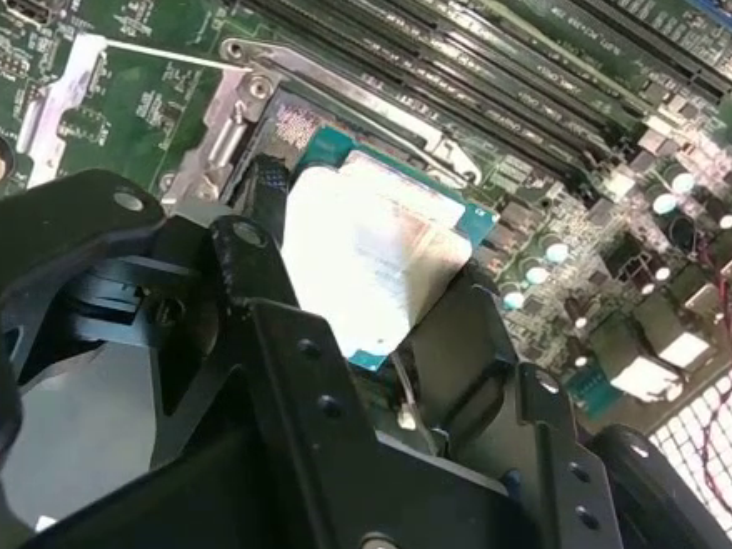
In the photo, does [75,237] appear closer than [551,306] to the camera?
Yes

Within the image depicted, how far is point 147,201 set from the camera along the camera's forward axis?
103mm

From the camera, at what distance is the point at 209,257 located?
104 millimetres

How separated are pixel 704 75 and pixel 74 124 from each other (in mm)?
211

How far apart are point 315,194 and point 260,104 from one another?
9.9 centimetres

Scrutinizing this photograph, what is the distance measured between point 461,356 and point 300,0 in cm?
12.9

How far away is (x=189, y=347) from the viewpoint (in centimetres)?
10.3

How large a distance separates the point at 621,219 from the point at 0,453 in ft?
0.79

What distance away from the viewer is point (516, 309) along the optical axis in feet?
0.92

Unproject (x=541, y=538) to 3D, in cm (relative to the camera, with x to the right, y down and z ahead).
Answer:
(2.1, 3.2, 8.1)

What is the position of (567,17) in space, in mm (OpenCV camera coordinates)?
(63, -81, 213)

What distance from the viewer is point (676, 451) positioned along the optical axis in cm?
26.1

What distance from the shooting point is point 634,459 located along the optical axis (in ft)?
0.36

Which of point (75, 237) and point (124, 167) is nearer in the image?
point (75, 237)

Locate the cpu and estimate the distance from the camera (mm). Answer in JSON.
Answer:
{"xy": [369, 252], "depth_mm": 144}

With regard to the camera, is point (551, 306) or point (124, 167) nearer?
point (124, 167)

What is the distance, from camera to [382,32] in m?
0.21

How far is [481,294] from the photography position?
0.14m
